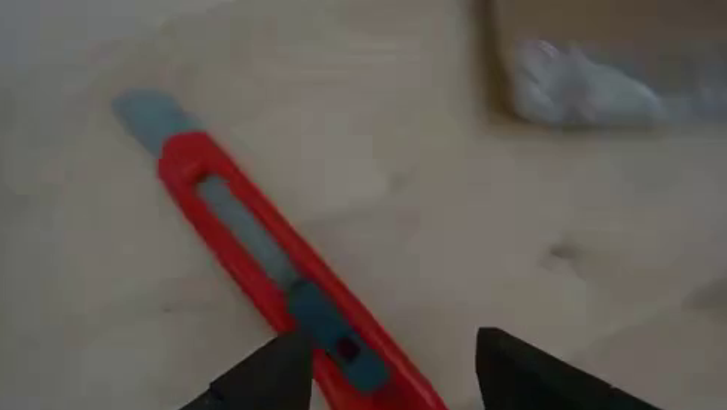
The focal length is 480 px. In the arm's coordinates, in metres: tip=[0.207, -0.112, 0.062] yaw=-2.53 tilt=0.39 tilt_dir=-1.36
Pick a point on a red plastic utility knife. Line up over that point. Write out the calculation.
Red plastic utility knife: pixel (297, 282)
Where the gripper would land: (357, 321)
Gap right in the image ≈ -0.020 m
Gap up in the image ≈ 0.013 m
Image right, in the arm's axes = (cos(yaw), sin(yaw)) = (cos(-2.53), sin(-2.53)) = (-0.819, -0.574)
Image up, in the arm's axes = (-sin(yaw), cos(yaw)) = (0.574, -0.819)
Move = gap right × image right + gap up × image up = -0.020 × (-0.819, -0.574) + 0.013 × (0.574, -0.819) = (0.024, 0.001) m
New position = tip + move = (0.207, -0.112) + (0.024, 0.001) = (0.231, -0.111) m
Length of the move = √(0.024² + 0.001²) = 0.024 m
Lined up to begin with (within 0.02 m)? 0.024 ≥ 0.02, so no
